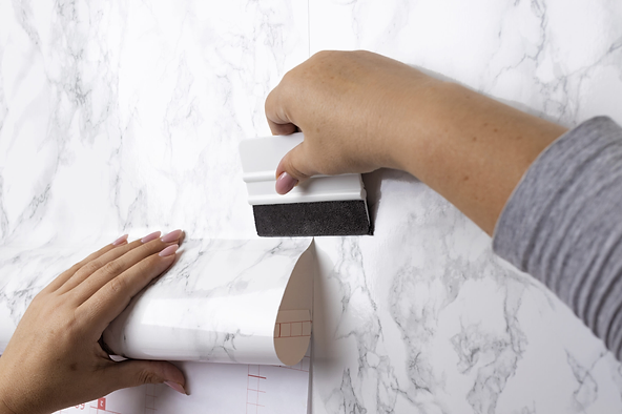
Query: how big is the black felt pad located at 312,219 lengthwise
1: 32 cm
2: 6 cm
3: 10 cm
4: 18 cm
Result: 3: 10 cm
